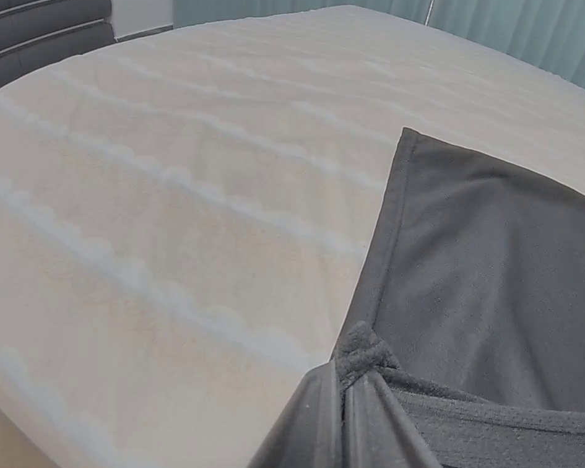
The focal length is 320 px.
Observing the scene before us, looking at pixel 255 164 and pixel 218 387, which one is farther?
pixel 255 164

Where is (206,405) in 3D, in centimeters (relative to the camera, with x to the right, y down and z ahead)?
(-3.8, 7.3, 13.0)

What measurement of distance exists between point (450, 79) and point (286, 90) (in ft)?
1.09

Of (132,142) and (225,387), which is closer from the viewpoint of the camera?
(225,387)

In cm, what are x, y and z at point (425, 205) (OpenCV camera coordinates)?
(9.7, -2.0, 22.3)

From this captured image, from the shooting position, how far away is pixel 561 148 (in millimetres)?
353

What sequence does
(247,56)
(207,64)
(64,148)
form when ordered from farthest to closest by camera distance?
(247,56) → (207,64) → (64,148)

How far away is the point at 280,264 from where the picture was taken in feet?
0.60

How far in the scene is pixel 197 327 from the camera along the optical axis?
0.504ft

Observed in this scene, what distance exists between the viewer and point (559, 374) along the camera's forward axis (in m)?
0.13

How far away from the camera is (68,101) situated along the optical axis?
0.29 metres

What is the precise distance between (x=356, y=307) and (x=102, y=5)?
2.09 metres

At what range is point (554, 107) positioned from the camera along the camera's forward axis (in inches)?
20.36

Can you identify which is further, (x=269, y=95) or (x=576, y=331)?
(x=269, y=95)

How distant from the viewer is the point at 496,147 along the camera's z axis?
1.046 ft

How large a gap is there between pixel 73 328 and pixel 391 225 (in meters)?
0.20

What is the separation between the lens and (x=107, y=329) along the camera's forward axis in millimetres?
147

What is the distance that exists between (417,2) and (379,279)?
1.62 metres

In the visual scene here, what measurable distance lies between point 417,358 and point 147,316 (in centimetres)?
13.3

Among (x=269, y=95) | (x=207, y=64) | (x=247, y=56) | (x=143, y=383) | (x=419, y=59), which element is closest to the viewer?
(x=143, y=383)

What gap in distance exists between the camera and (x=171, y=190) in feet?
0.70

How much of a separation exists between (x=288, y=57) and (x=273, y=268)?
0.39 m

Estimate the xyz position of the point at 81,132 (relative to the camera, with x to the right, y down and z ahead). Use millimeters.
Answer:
(-188, -85, 252)
